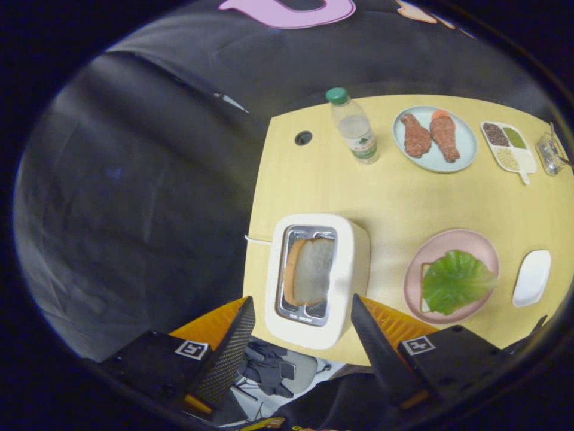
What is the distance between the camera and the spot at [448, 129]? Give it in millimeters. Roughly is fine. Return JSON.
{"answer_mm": 293}
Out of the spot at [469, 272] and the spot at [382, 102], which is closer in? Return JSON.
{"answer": "spot at [469, 272]"}
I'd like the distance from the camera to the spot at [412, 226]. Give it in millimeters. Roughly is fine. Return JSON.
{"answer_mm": 335}
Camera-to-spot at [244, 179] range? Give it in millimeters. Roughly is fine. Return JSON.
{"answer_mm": 776}
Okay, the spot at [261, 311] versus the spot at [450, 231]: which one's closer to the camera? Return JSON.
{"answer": "spot at [450, 231]"}
